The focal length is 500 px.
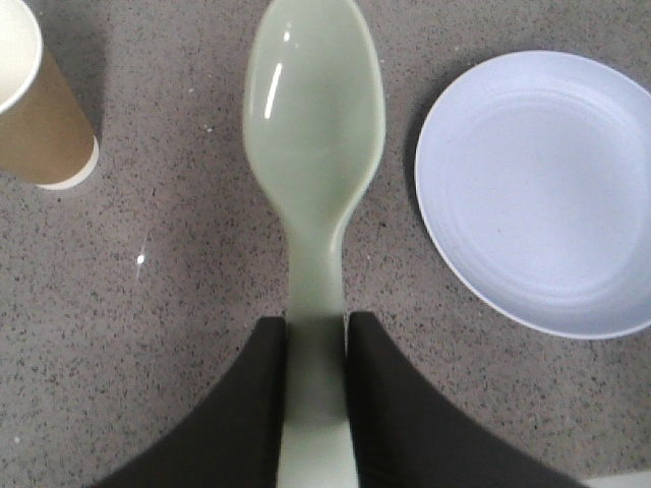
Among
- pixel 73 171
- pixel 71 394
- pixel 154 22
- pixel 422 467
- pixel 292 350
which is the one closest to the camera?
pixel 422 467

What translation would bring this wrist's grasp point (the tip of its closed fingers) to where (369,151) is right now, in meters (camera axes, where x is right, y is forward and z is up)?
(0.014, 0.012, 0.049)

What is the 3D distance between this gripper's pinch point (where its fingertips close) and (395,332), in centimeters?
25.2

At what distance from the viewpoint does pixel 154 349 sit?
34.7 cm

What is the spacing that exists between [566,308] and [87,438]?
33.8 centimetres

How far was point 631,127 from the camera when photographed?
409 millimetres

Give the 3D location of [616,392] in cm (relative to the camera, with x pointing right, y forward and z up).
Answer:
(21.4, 35.9, -12.0)

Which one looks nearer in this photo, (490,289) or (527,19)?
(490,289)

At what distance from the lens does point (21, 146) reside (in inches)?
11.82

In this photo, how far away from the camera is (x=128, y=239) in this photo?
1.212ft

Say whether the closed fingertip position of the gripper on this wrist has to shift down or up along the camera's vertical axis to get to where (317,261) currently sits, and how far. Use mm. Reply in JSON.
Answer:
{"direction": "up", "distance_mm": 21}

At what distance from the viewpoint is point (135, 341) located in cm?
34.8

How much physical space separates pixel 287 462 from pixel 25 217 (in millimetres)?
340

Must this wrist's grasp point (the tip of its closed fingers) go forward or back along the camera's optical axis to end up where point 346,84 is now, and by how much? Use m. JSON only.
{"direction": "forward", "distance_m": 0.023}

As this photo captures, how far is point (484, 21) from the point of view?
1.470ft

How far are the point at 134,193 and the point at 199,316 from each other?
10.7cm

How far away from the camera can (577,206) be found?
15.31 inches

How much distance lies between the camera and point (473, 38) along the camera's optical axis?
1.449 ft

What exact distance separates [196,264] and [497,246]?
22.3 centimetres

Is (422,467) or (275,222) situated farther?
(275,222)

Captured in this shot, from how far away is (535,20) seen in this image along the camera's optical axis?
0.45m

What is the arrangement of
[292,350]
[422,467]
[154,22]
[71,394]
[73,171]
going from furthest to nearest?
1. [154,22]
2. [73,171]
3. [71,394]
4. [292,350]
5. [422,467]

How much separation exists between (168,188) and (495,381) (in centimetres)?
27.6

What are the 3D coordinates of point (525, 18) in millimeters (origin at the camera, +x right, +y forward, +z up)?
(188, 452, 182)

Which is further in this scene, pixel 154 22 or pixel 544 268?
pixel 154 22

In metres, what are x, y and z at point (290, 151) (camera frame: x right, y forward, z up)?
(-0.007, 0.137, 0.019)

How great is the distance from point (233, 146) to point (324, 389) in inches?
12.25
